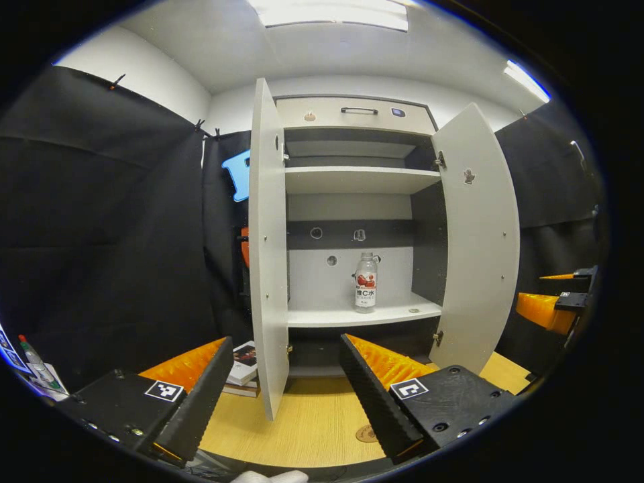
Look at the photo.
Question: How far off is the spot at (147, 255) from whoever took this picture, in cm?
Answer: About 70.5 cm

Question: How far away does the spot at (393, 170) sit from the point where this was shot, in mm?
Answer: About 576 mm

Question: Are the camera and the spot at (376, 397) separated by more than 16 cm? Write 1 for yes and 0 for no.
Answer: 0

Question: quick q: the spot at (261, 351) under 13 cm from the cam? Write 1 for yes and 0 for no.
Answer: 0

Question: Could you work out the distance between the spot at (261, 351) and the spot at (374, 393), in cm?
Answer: About 25.5 cm

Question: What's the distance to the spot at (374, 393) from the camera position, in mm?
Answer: About 79 mm

